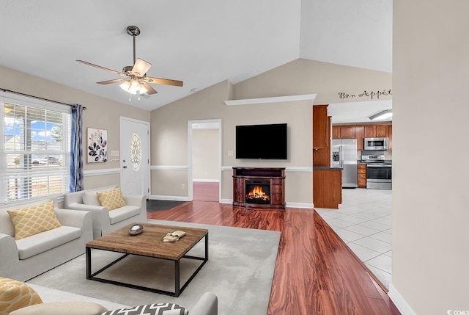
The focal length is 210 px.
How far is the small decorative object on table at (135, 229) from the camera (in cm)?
241.0
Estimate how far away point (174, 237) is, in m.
2.305
